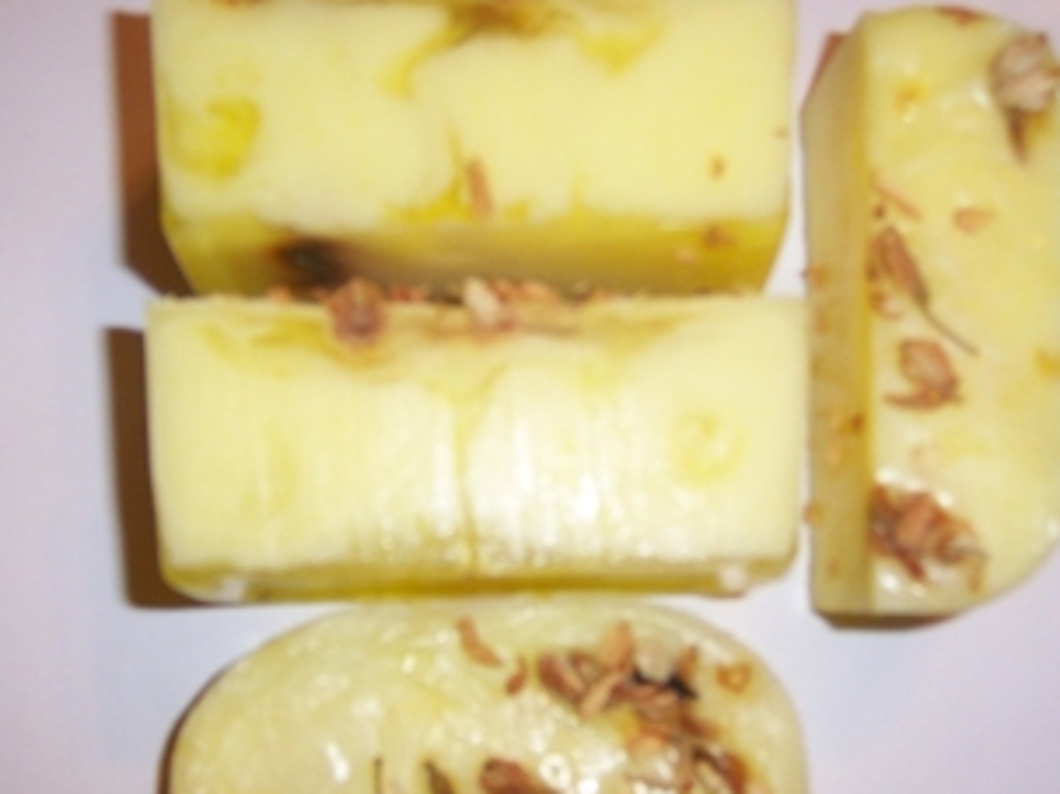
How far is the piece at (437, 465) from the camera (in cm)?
22.4
